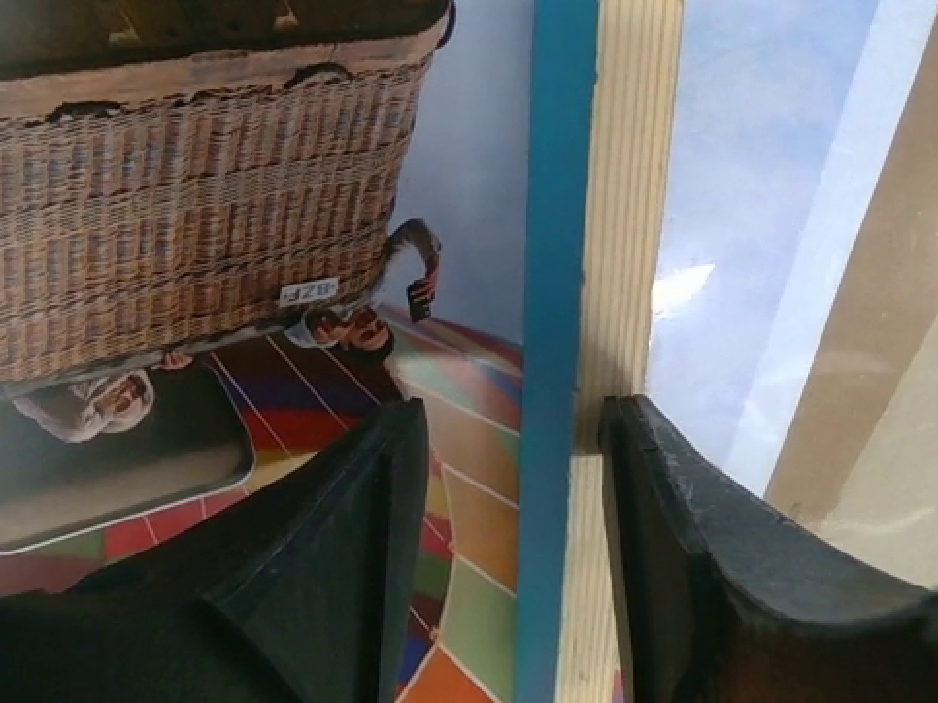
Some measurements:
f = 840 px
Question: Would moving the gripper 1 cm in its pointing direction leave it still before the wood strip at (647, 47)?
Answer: Yep

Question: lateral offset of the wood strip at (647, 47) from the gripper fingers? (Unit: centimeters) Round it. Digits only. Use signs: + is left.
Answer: -2

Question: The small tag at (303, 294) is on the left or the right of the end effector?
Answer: left

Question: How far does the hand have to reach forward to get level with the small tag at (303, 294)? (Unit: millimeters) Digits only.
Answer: 7

